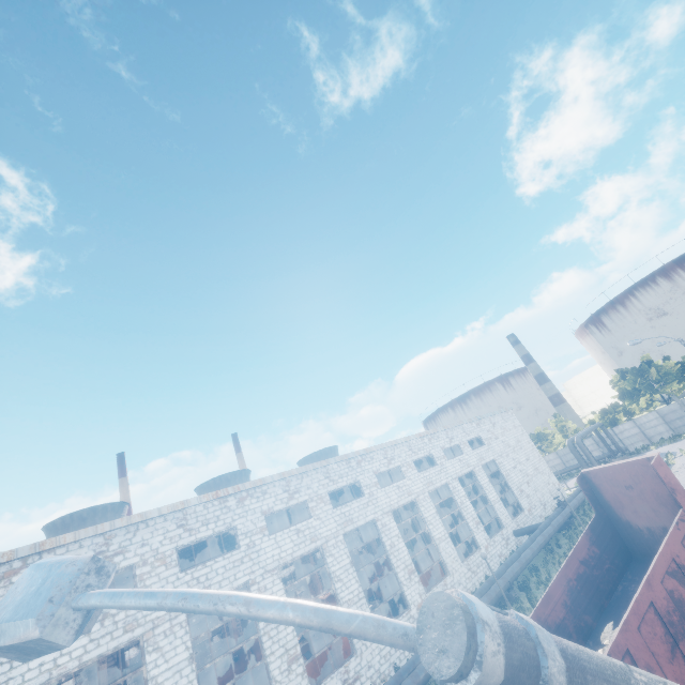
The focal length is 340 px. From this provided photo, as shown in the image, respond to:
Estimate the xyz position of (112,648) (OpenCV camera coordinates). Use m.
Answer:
(-8.55, 11.38, 12.76)

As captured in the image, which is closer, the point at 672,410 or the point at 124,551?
the point at 124,551

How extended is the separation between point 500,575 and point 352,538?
39246 millimetres

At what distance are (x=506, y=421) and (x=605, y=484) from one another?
108 feet

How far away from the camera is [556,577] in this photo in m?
10.0

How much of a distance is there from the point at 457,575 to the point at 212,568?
16.9 meters

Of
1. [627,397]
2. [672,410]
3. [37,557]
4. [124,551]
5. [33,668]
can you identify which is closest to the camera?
[33,668]

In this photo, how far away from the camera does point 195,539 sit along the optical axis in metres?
16.2

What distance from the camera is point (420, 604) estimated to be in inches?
820

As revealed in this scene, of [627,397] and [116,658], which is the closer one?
[116,658]

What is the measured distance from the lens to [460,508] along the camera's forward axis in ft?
91.0

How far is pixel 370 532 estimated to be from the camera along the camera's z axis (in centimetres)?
4191

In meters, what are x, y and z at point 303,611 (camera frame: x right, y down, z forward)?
(-0.14, 0.95, 1.21)

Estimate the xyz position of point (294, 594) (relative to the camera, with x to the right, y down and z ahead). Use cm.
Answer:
(-719, 3804, 5169)

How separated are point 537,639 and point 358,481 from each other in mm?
24067

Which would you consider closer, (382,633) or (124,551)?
(382,633)

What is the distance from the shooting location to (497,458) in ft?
115

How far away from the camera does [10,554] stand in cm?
1249

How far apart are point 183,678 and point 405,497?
1605 centimetres

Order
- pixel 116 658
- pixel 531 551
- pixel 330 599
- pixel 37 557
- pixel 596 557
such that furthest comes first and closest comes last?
pixel 330 599 → pixel 116 658 → pixel 531 551 → pixel 37 557 → pixel 596 557

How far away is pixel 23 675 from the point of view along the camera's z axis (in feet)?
37.0

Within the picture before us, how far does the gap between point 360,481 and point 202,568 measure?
11.0 meters

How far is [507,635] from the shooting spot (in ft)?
3.67
